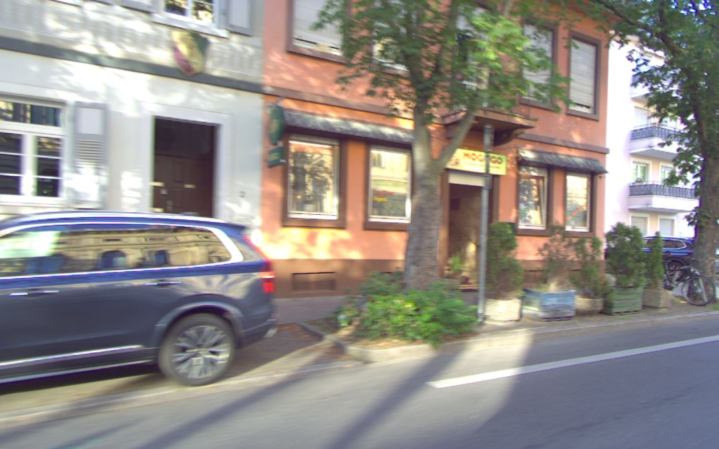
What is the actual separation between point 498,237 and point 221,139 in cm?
559

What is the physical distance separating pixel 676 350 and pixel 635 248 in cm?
329

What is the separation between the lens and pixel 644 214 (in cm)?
2489

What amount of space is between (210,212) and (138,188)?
268 cm

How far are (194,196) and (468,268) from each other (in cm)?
758

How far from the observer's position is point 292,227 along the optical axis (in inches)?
406

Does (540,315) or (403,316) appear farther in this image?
(540,315)

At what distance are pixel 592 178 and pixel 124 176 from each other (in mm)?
13305

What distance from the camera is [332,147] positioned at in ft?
36.7

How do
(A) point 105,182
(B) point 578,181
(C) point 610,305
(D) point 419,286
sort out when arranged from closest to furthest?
(D) point 419,286 → (A) point 105,182 → (C) point 610,305 → (B) point 578,181

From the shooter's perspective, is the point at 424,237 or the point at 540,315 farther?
the point at 540,315

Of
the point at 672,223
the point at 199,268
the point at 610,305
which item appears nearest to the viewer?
the point at 199,268

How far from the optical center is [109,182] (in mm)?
8590

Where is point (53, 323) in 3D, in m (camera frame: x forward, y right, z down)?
(4.30, -2.75, 0.86)

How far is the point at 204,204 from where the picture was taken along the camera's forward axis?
37.5 ft

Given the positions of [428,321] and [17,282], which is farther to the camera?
[428,321]

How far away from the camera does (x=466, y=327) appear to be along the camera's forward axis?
7.50m

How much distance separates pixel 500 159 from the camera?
13013mm

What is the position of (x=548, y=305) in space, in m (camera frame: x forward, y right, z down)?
(8.84, 3.48, 1.44)

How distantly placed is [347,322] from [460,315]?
5.77 ft

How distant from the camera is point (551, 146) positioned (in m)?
14.4

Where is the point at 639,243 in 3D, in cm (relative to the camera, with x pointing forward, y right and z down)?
(987, 575, 37)

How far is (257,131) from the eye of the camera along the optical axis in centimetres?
996
